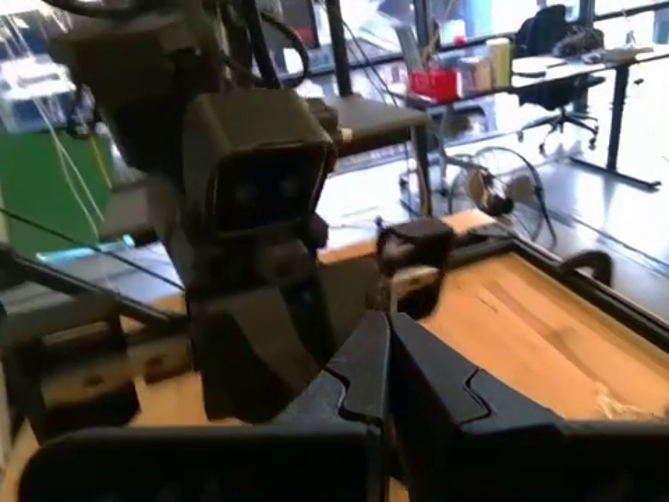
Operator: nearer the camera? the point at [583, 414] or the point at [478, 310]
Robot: The point at [583, 414]
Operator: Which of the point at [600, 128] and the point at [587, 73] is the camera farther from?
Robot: The point at [600, 128]
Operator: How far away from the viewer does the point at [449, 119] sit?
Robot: About 2.96m
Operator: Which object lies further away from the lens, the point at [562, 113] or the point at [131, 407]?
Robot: The point at [562, 113]
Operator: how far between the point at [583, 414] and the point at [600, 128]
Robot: About 3.79m
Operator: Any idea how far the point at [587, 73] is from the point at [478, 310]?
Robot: About 2.27m
